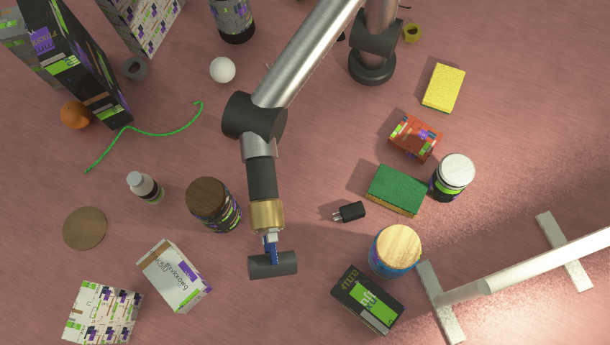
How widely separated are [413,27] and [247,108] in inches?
20.52

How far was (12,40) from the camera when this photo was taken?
934mm

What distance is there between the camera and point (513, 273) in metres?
0.620

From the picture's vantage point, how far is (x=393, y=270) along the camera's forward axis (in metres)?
0.806

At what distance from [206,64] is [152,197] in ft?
1.138

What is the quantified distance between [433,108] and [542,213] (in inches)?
12.10

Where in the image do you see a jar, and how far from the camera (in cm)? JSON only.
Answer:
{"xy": [394, 251], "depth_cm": 79.8}

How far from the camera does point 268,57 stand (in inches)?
43.56

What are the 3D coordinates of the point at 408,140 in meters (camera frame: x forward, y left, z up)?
(0.991, -0.216, 0.067)

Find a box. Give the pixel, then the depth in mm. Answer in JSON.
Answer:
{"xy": [75, 59], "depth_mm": 831}

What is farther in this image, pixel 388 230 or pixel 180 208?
pixel 180 208

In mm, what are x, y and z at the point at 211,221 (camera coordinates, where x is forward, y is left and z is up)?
(865, 172, -89)

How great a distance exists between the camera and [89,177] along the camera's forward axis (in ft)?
3.388

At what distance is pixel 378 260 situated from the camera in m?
0.813

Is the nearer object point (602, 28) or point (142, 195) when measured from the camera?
point (142, 195)

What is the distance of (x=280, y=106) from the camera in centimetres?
78.8

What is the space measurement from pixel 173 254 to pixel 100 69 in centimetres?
41.8

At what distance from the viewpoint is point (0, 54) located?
45.31 inches

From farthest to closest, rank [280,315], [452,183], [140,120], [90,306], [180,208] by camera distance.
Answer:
[140,120] > [180,208] > [280,315] > [452,183] > [90,306]
